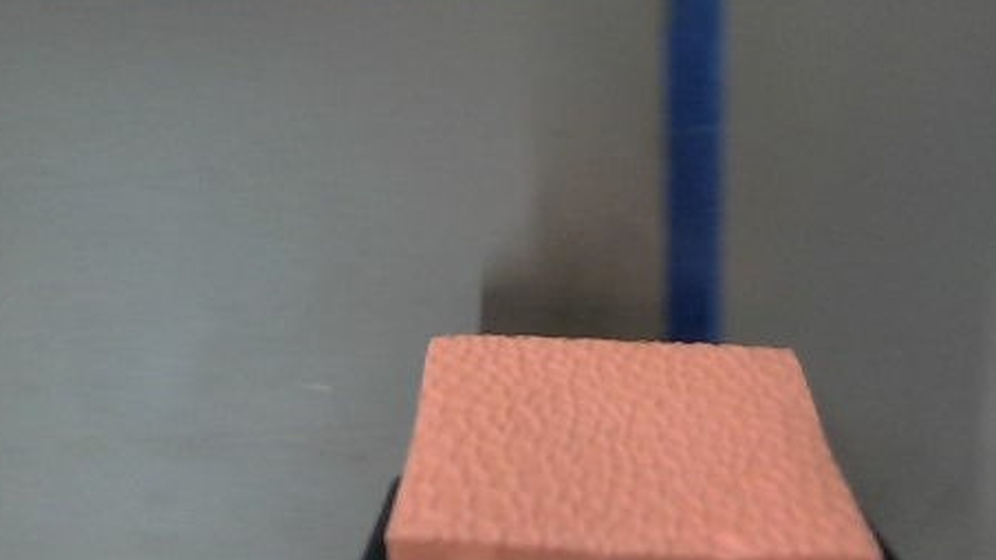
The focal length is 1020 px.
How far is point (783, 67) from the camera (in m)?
0.173
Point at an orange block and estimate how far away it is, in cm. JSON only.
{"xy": [626, 514], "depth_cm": 12.1}
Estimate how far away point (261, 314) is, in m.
0.185
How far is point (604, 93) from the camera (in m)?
0.175
